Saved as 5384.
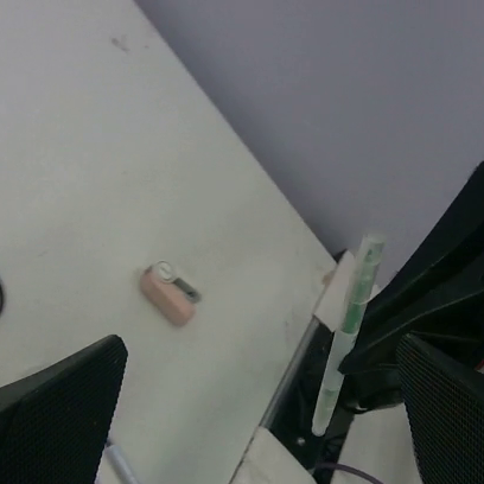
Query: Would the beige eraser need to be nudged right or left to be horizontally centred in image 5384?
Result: right
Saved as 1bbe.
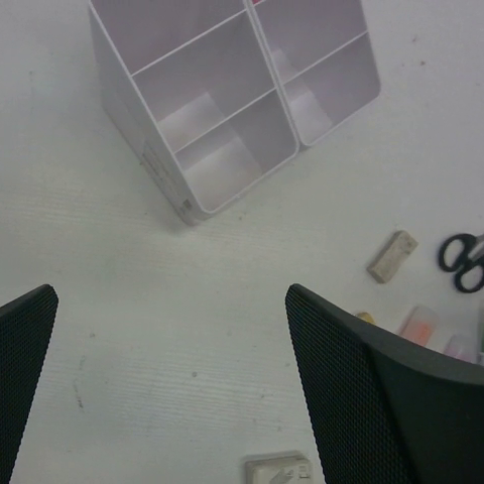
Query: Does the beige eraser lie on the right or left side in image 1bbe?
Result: right
